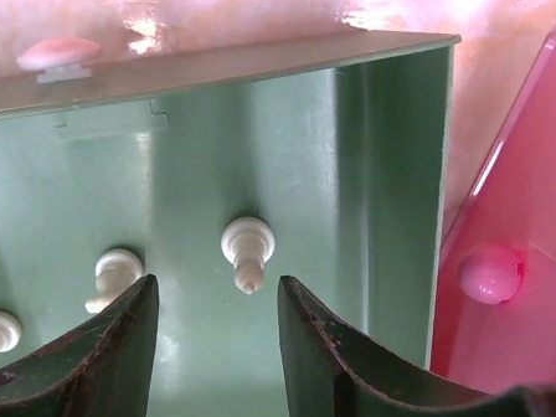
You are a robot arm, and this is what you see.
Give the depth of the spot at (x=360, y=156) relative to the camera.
About 17.7 cm
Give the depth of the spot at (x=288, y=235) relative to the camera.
About 18.6 cm
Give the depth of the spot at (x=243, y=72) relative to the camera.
About 10.1 cm
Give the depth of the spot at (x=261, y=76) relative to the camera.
About 9.8 cm
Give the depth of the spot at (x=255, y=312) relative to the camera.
About 19.8 cm
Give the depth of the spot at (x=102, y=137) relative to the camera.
About 16.5 cm
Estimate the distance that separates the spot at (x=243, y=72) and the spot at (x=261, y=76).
About 0.5 cm
